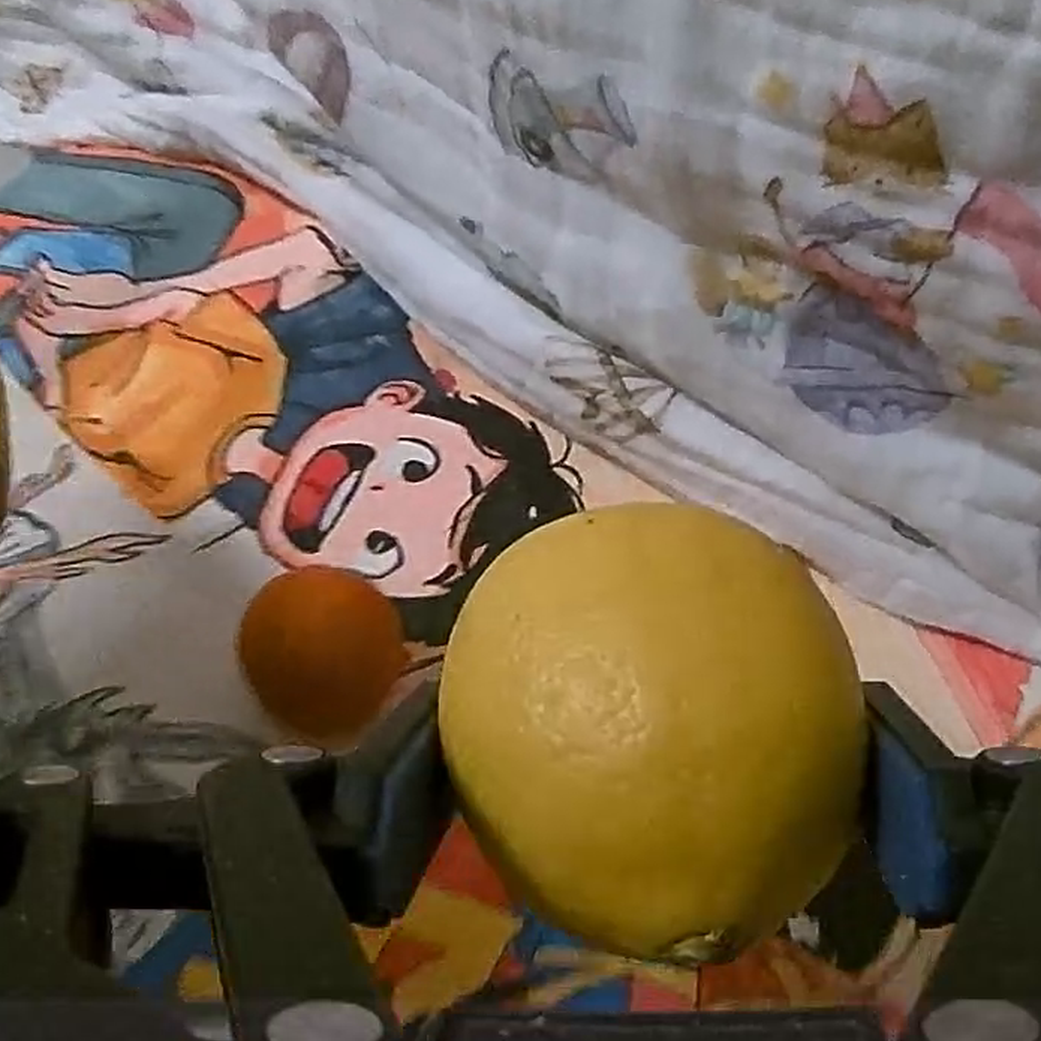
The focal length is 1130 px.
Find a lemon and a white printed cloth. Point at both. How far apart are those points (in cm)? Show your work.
Lemon: at (658, 731), depth ~ 11.0 cm
White printed cloth: at (945, 5), depth ~ 19.7 cm
Difference in the image plane ~ 12.4 cm
Depth difference = 19.7 - 11.0 = 8.7 cm
Total distance = sqrt(difference in the image plane**2 + depth difference**2) = sqrt(12.4**2 + 8.7**2) = 15.1 cm
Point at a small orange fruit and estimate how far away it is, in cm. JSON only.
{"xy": [321, 646], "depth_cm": 21.1}
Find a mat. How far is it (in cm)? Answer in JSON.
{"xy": [162, 364], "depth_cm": 28.9}
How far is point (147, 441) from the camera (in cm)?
27.2
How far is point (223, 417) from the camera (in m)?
0.280
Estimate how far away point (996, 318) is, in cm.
22.2
